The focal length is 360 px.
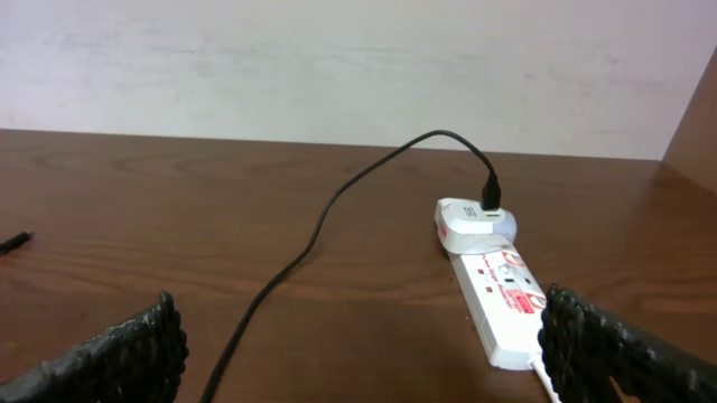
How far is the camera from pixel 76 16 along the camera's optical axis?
517 mm

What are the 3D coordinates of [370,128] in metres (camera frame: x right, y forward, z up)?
(0.025, 0.606, 0.119)

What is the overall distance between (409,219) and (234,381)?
0.257 metres

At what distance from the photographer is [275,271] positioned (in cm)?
34.9

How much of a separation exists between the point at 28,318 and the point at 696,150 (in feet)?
2.841

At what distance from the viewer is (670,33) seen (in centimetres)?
53.0

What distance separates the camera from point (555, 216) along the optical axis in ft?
1.496

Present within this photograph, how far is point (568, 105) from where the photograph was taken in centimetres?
58.7

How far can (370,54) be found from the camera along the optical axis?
21.52 inches

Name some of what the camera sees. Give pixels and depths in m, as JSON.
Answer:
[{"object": "pale wall", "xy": [335, 67], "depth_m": 0.557}, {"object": "socket", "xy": [505, 297], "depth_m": 0.298}]

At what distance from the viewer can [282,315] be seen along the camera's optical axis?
30.5 cm

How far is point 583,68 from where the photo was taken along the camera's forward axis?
55.6 cm

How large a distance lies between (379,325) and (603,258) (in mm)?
267

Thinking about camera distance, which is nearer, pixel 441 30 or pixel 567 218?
pixel 567 218

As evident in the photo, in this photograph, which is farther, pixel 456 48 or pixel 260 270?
pixel 456 48

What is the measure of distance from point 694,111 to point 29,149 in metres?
1.047

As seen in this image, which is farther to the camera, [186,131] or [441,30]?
[186,131]

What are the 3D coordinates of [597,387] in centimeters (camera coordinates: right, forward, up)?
(4.9, 7.2, -3.8)
